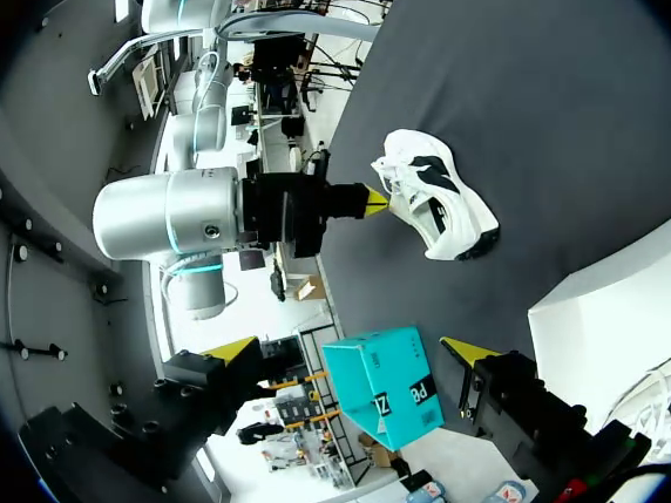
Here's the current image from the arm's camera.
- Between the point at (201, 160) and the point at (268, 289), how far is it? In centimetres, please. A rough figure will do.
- 260 centimetres
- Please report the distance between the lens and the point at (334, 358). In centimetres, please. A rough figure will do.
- 86 centimetres
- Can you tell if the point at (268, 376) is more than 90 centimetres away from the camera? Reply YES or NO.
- YES
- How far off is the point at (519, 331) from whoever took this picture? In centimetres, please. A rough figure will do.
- 29 centimetres
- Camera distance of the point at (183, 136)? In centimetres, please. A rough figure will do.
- 54 centimetres
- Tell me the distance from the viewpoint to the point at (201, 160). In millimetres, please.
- 3714 millimetres
